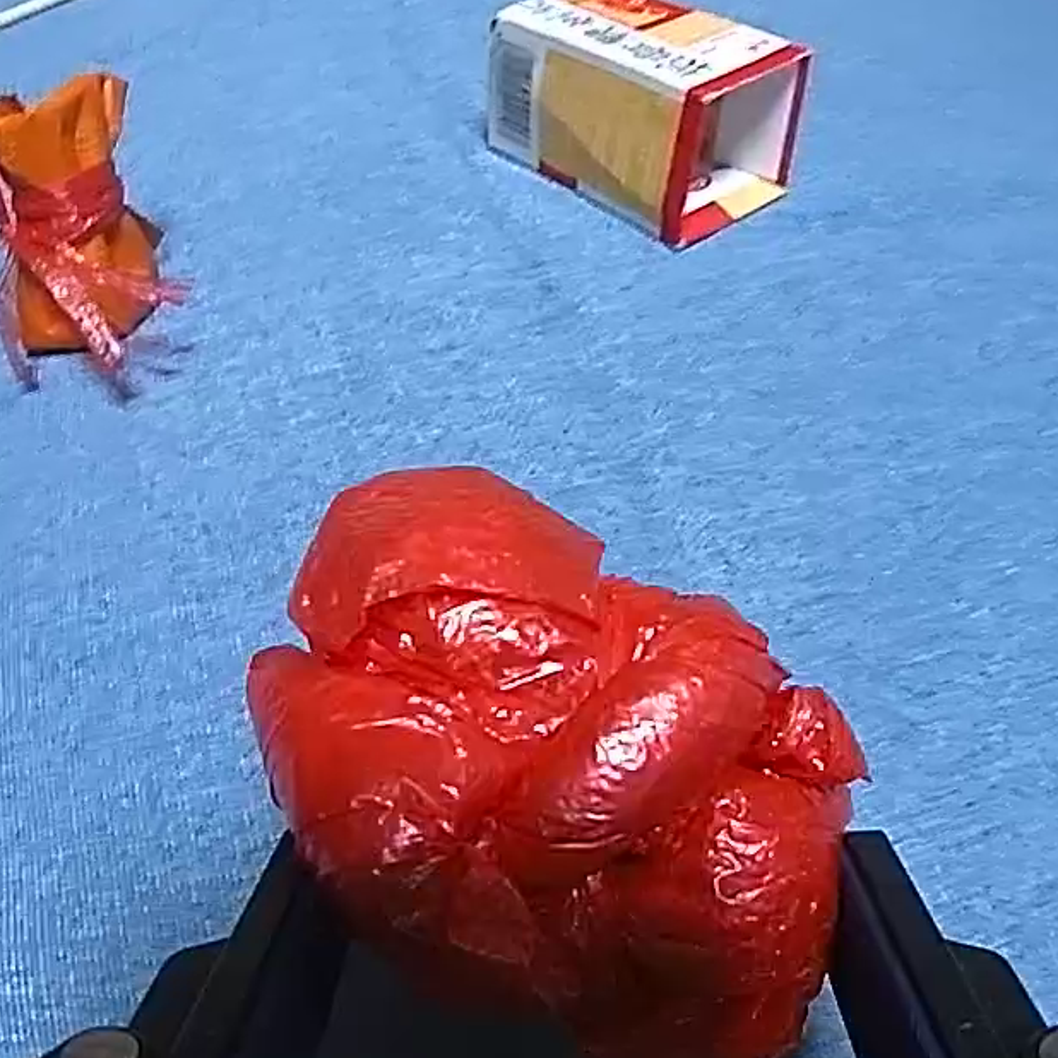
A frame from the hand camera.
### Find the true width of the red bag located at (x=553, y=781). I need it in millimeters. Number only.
63

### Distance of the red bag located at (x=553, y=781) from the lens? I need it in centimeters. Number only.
9.7

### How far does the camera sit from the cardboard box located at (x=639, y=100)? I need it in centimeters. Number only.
25.4

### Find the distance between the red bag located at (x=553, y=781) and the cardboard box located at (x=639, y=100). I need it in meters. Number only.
0.214

